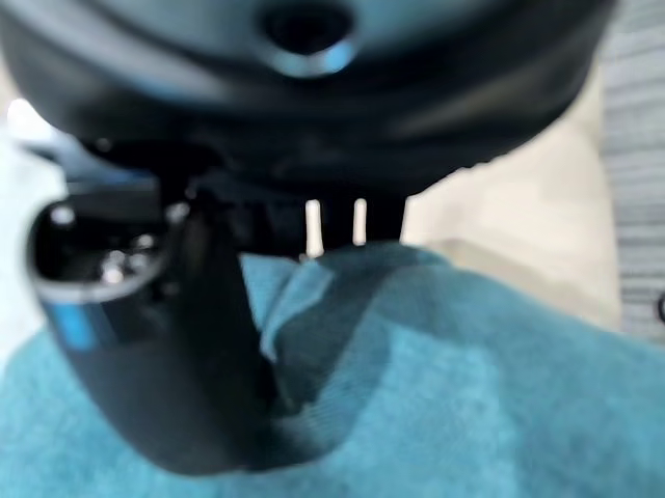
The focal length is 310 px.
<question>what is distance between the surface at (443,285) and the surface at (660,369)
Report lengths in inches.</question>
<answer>2.3 inches</answer>
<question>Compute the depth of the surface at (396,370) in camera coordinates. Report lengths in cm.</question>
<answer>8.4 centimeters</answer>
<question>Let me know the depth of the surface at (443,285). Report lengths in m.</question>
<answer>0.094 meters</answer>
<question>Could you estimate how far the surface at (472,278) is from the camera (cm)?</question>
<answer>9.7 centimeters</answer>
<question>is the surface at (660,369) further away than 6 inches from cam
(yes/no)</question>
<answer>no</answer>
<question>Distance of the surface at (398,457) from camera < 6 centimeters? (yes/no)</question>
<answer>no</answer>
